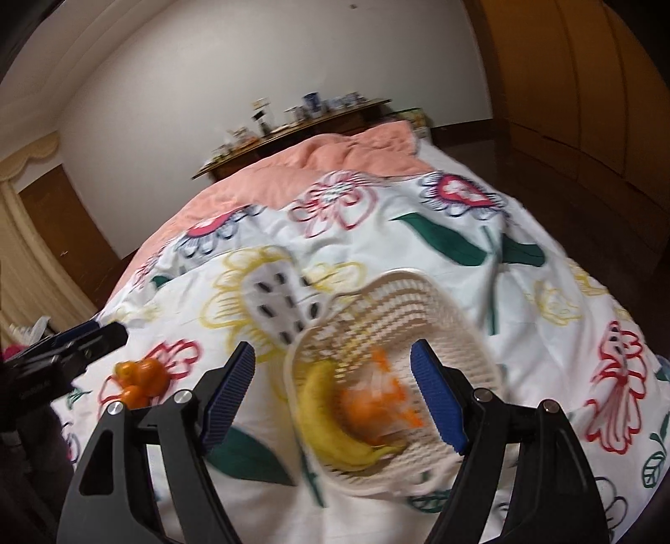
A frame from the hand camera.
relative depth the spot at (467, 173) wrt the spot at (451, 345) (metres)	0.479
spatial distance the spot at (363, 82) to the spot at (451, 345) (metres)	2.816
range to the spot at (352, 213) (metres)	0.412
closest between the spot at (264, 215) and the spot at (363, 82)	spot at (264, 215)
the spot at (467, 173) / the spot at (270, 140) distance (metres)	1.882
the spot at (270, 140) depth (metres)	2.030
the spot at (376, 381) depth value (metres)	0.216
